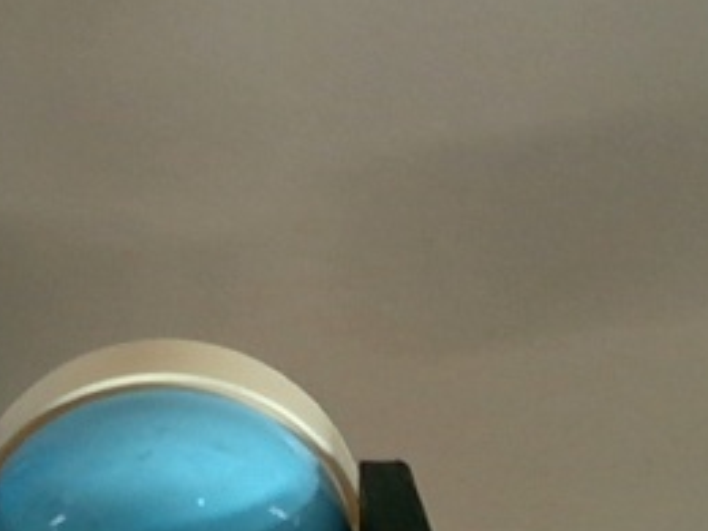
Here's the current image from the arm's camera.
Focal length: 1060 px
The range from the camera to the spot at (298, 53) is 27.8 cm.
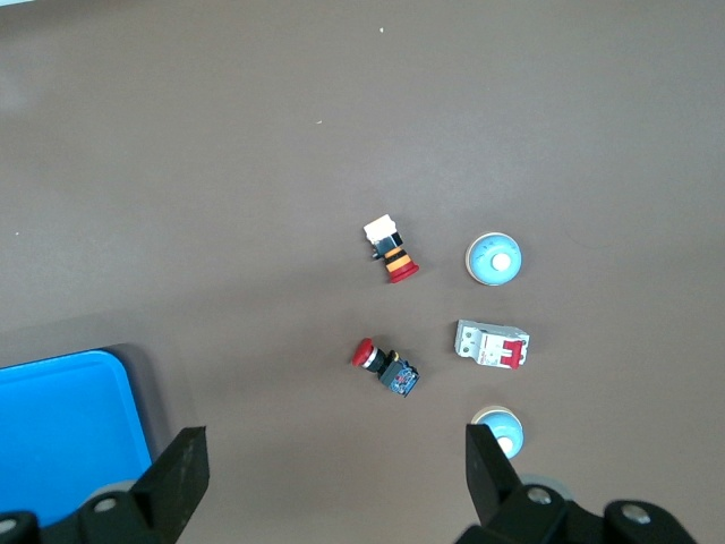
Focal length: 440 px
The range from the camera to the spot at (77, 438) is 57.1 cm.
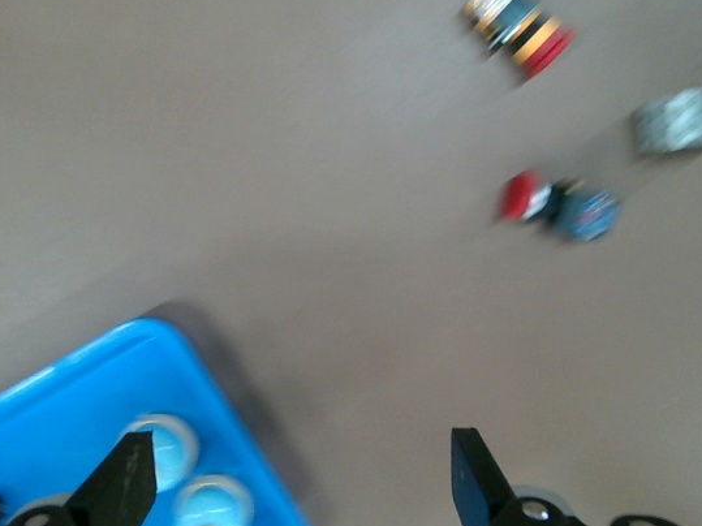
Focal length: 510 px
The range from the camera to the spot at (532, 177) is 39.5 cm.
